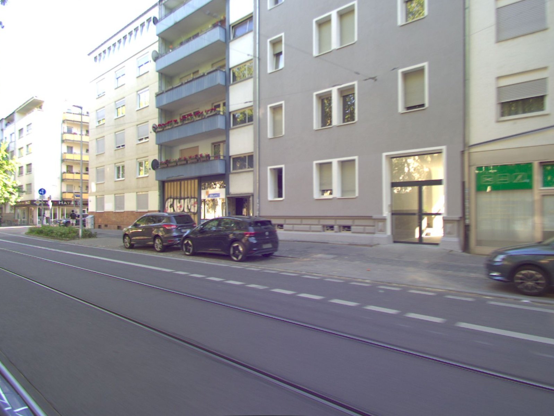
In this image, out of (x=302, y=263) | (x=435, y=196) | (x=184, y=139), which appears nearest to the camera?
(x=302, y=263)

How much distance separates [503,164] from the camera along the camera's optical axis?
40.3ft

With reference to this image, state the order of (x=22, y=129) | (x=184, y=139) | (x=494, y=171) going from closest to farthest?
(x=494, y=171)
(x=184, y=139)
(x=22, y=129)

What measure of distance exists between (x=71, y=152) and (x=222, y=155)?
3944cm

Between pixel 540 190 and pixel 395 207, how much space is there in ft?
17.2

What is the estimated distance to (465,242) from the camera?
1296cm

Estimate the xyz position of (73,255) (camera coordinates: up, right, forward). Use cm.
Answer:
(-190, -841, 1400)

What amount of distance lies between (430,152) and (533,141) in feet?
10.5

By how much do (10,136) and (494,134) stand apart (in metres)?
66.2

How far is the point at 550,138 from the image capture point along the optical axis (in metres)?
11.5

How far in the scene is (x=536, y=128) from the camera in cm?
1171

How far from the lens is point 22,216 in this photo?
49288 mm

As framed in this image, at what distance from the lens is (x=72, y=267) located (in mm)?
10230

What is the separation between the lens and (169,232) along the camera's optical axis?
14646 millimetres

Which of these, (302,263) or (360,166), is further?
(360,166)

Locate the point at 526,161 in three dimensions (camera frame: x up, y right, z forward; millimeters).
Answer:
(1521, 8378, 11857)

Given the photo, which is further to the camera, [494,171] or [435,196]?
[435,196]

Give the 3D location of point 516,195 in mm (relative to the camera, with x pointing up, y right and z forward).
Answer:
(406, 8235, 12141)

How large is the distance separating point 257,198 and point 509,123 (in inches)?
462

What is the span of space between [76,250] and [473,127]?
18.1 meters

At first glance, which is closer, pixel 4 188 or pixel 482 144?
pixel 482 144

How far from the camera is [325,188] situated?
55.8 feet

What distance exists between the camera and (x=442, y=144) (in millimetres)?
13399
